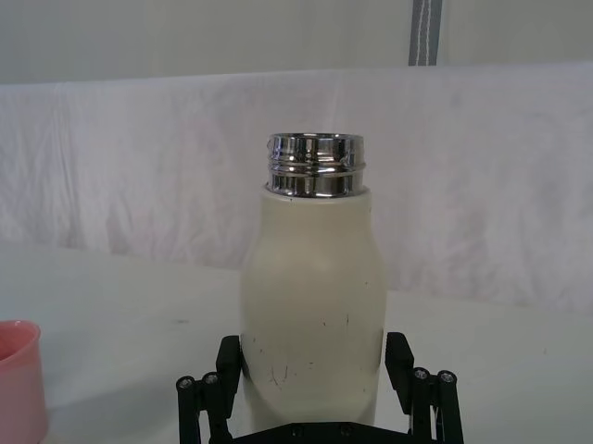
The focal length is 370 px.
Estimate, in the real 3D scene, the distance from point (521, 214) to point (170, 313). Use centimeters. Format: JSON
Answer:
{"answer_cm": 49.6}
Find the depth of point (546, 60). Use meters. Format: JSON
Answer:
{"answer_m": 0.631}
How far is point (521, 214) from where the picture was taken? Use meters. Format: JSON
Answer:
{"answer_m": 0.511}
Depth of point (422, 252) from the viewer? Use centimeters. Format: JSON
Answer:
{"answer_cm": 56.1}
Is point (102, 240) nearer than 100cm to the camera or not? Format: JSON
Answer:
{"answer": true}
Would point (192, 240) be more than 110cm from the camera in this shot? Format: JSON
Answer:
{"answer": false}
